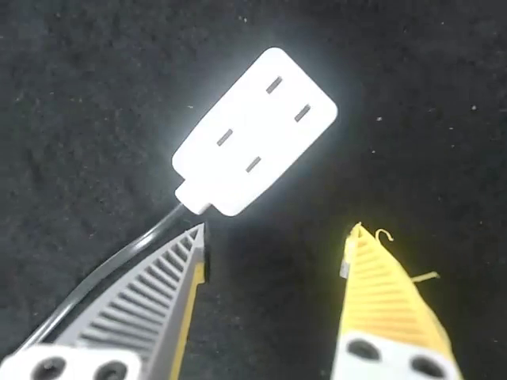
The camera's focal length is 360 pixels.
Need depth of the white outlet socket block from the camera. Give it in inches. No need to be exact.
The estimated depth of the white outlet socket block from the camera is 5 in.
What's the biggest dimension of the white outlet socket block? Give it in inches. No need to be exact.
The longest visible dimension of the white outlet socket block is 2 in.
Determine whether the white outlet socket block is narrower than 0.6 in.
no
